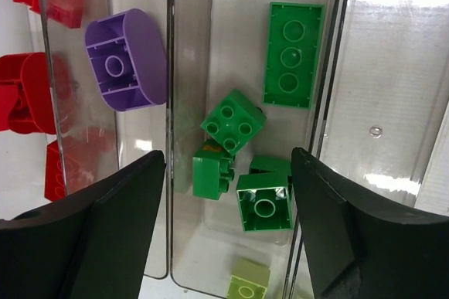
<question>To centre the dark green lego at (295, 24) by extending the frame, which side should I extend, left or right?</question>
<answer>right</answer>
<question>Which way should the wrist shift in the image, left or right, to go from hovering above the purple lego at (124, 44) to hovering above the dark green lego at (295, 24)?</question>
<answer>right</answer>
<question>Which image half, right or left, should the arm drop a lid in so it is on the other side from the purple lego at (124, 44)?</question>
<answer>right</answer>
